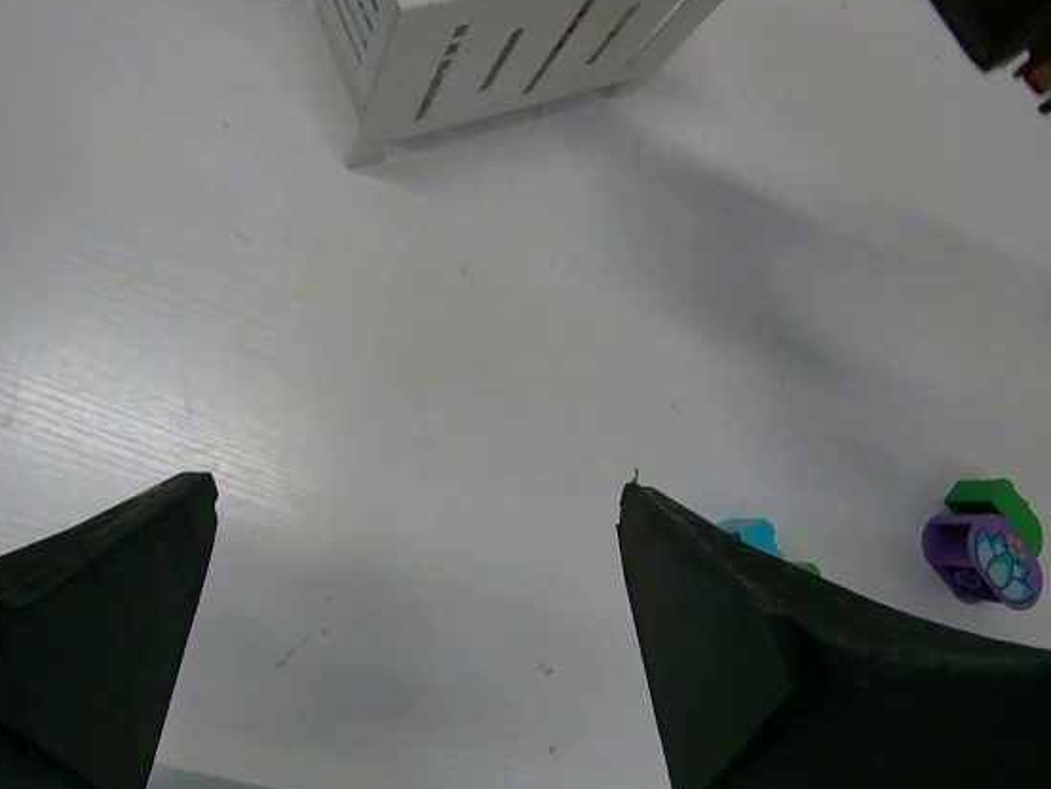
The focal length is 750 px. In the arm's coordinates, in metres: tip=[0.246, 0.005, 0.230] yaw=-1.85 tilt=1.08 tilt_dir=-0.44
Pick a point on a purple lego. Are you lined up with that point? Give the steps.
Purple lego: at (977, 556)
Where the gripper would land if it went straight down: (298, 522)
Error right in the image ≈ 0.387 m
Error up in the image ≈ -0.013 m
Image right, in the arm's axes = (cos(yaw), sin(yaw)) = (cos(-1.85), sin(-1.85)) = (-0.276, -0.961)
Image up, in the arm's axes = (-sin(yaw), cos(yaw)) = (0.961, -0.276)
Move = error right * image right + error up * image up = 0.387 * (-0.276, -0.961) + (-0.013) * (0.961, -0.276) = (-0.119, -0.368) m
New position = tip + move = (0.246, 0.005) + (-0.119, -0.368) = (0.127, -0.363) m
Length of the move = sqrt((-0.119)^2 + (-0.368)^2) = 0.387 m
Lined up (within 0.02 m)? 0.387 >= 0.02, so no
